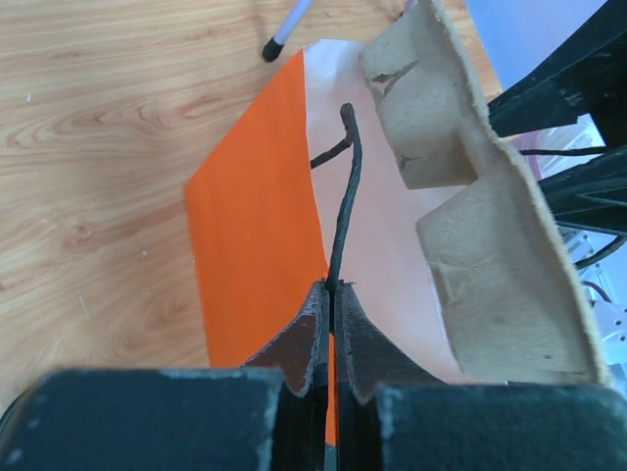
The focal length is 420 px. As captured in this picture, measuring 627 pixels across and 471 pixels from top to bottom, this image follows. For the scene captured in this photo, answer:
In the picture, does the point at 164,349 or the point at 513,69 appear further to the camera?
the point at 513,69

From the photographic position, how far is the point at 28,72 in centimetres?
40.8

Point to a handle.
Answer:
[352,188]

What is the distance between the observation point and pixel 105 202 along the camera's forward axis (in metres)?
0.416

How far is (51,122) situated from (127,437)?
45.9cm

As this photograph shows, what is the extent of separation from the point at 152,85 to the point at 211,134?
76 mm

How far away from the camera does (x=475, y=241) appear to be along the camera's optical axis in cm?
14.6

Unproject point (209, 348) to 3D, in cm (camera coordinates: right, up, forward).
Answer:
(-10.4, -11.3, 42.8)

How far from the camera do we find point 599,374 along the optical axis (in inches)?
4.59

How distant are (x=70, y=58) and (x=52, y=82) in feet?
0.105

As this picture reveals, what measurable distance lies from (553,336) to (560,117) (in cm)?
12.7

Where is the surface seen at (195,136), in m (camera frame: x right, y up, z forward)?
(-0.127, 0.107, 0.468)

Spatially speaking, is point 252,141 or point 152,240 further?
point 152,240

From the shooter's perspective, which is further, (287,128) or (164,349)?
(164,349)

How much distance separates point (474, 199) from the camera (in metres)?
0.149

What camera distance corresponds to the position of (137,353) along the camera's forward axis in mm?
404

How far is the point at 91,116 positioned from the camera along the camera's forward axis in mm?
425

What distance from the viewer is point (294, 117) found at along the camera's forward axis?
0.245 meters
